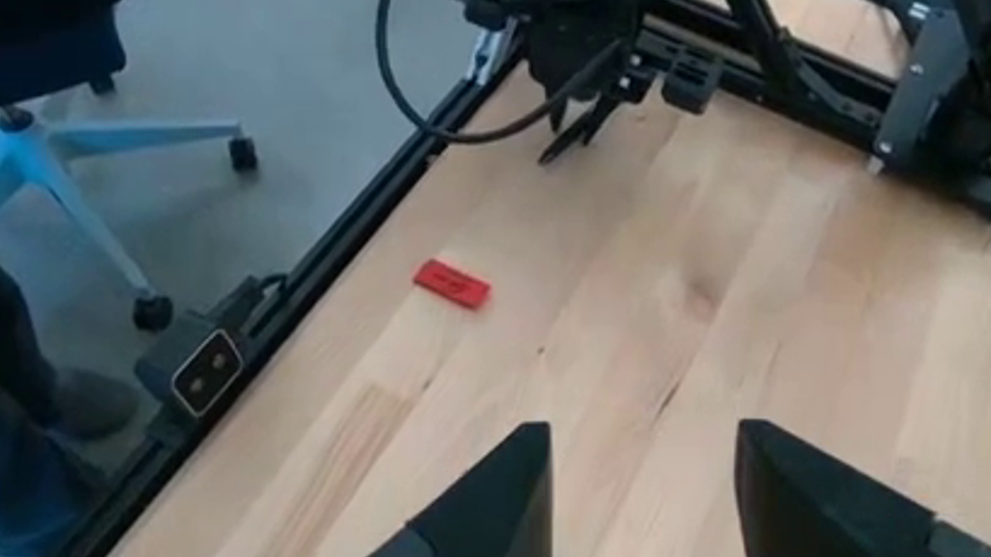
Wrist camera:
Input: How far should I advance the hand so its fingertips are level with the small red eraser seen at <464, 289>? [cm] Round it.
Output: ~41 cm
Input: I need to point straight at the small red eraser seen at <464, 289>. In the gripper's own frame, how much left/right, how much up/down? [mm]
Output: 92 mm to the left; 108 mm down
